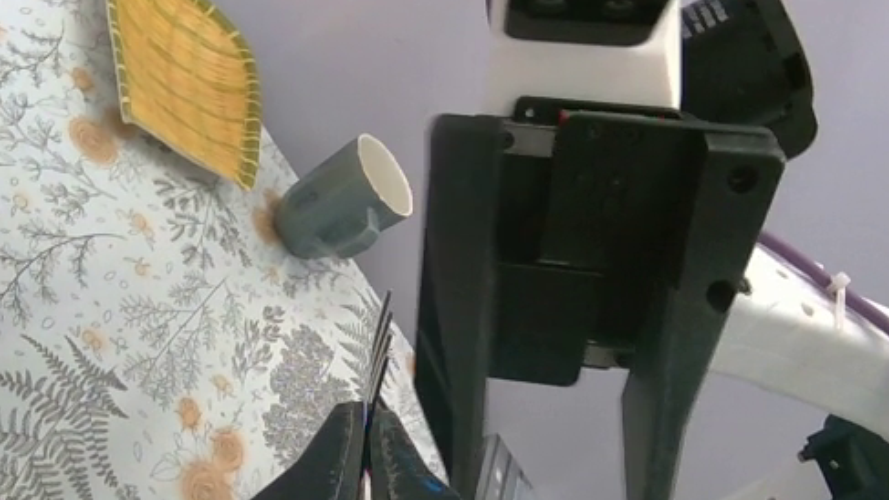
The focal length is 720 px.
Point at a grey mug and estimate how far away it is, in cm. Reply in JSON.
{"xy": [333, 216], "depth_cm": 62.9}
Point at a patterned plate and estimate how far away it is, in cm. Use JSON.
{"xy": [187, 70], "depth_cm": 63.9}
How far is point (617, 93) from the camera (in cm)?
21.0
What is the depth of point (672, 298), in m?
0.20
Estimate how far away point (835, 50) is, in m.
0.61
